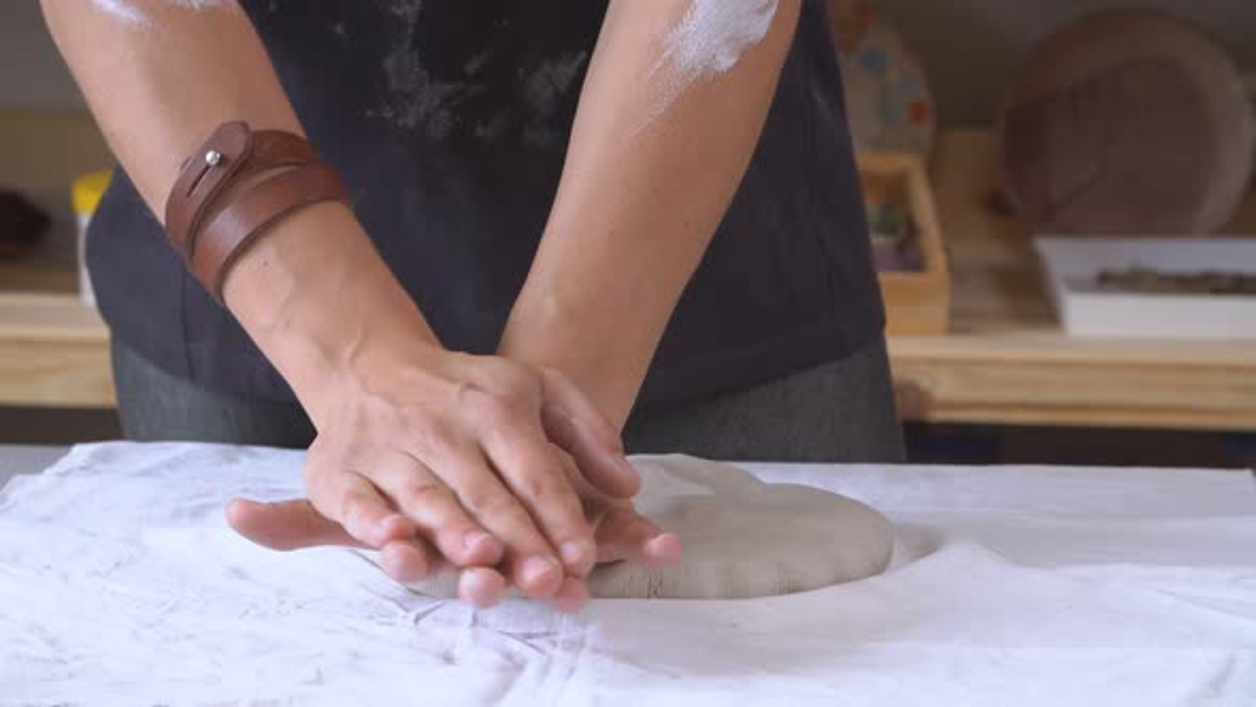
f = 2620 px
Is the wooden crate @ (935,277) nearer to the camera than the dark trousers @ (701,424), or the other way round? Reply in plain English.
Pretty sure it's the dark trousers.
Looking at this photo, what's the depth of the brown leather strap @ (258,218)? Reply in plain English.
Roughly 107cm from the viewpoint.
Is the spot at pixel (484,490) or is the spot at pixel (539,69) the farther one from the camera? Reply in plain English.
The farther one is the spot at pixel (539,69).
